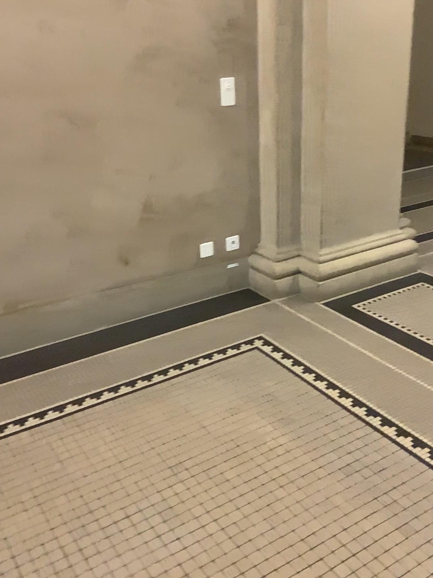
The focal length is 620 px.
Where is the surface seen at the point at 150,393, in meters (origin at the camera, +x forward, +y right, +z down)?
(2.74, -0.28, 0.45)

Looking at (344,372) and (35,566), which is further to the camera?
(344,372)

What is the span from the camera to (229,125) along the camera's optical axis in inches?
134

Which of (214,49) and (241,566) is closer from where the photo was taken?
(241,566)

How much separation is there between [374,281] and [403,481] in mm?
1759

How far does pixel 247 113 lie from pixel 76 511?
226 centimetres

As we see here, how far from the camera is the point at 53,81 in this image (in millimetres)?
2834

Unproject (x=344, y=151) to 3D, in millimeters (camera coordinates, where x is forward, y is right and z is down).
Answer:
(3446, 719, -768)

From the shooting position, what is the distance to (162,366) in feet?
9.66

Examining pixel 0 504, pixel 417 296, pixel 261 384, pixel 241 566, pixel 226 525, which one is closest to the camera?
pixel 241 566

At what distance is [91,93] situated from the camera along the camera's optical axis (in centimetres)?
295

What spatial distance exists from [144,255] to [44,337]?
2.18 feet

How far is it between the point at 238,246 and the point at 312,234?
0.45 meters

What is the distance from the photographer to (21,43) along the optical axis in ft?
8.87

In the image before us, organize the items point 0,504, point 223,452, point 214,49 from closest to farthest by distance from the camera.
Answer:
point 0,504
point 223,452
point 214,49

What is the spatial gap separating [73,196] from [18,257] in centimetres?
40

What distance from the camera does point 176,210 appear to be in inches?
134

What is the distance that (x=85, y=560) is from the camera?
75.4 inches

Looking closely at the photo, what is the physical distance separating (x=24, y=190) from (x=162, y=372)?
106 centimetres

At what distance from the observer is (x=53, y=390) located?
9.13ft

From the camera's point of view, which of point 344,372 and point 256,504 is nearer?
point 256,504

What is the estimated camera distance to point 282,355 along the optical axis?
3.00m

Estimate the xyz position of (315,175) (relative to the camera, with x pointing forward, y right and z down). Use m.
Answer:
(3.38, 0.54, -0.62)
